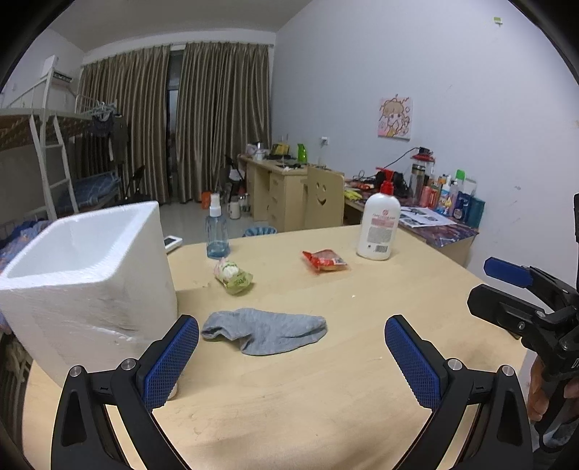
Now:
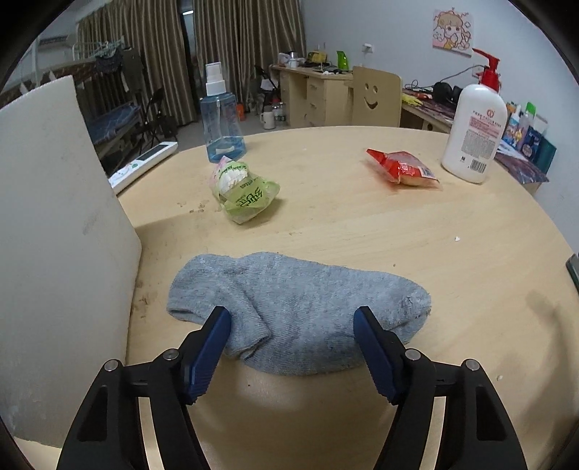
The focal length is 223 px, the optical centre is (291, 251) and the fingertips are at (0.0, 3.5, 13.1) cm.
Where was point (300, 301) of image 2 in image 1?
[265, 326]
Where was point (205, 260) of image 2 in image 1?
[219, 312]
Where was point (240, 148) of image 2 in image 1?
[227, 249]
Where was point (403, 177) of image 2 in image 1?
[322, 267]
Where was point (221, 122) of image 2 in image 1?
[217, 232]
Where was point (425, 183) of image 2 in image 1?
[337, 268]
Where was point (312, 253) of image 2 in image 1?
[269, 308]
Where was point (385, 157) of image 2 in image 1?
[311, 256]
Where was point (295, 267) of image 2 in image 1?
[261, 313]
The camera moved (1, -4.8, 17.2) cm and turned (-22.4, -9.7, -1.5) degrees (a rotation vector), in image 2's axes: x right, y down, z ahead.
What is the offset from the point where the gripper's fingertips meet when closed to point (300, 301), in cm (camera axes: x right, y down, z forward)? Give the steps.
Same point in image 1: (265, 326)
Lens distortion: too large to triangulate
Estimated depth ≈ 12.7 cm
Right of the camera = (x - centre x) · depth / focal length = (300 - 291) · 12.7 / 223 = 0.5 cm
Down from the camera = (y - centre y) · depth / focal length = (301 - 251) · 12.7 / 223 = 2.8 cm
Offset = (right, down, depth) - fingertips = (0.5, 2.8, 12.7) - (0.0, 3.5, 13.1) = (0.5, -0.7, -0.4) cm
Is that point where the fingertips would close? yes
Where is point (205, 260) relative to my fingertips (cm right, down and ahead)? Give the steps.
Same point in image 1: (219, 312)
Lens distortion: small
Without the rotation = (219, 312) rotated by (22.4, 9.7, 1.5) degrees = (260, 221)
Parallax in x = 260 - 205 = 55 px
Pixels from centre = 260 - 291 = -31 px
Depth = (focal length · move right - pixels from centre · move ahead) / parallax = (223 · 1 - (-31) · 17.2) / 55 = (223 - (-533.2)) / 55 = 756.2 / 55 = 13.7 cm
Right of the camera ≈ -5.5 cm
Down from the camera ≈ 0.6 cm
Offset = (right, down, depth) - fingertips = (-5.5, 0.6, 13.7) - (0.0, 3.5, 13.1) = (-5.5, -2.9, 0.6) cm
Is that point where the fingertips would close? no
